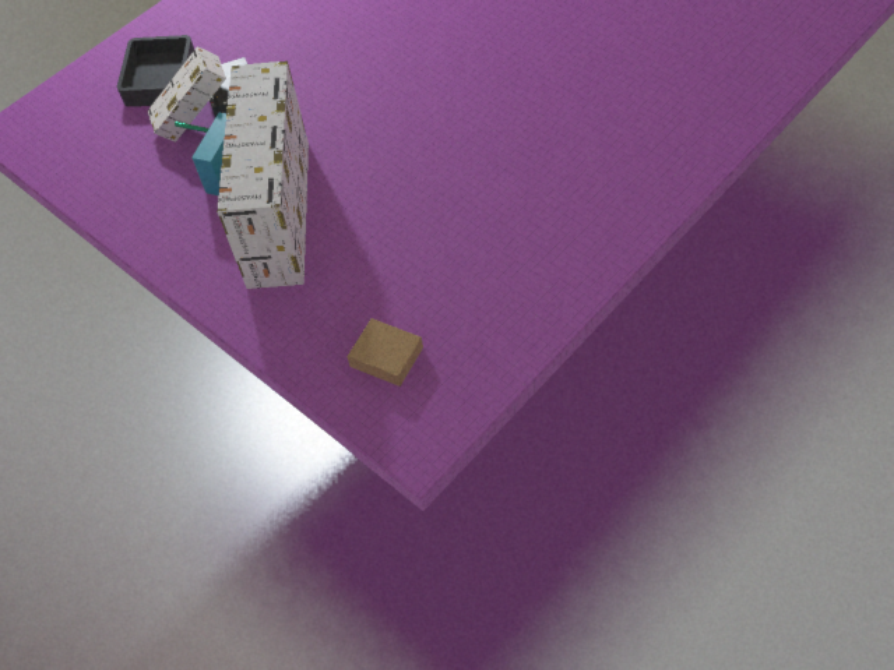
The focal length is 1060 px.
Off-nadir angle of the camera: 34°
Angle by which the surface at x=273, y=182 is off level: 1°
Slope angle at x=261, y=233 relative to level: 90°
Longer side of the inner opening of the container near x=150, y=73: 92 mm
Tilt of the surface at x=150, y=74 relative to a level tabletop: 0°
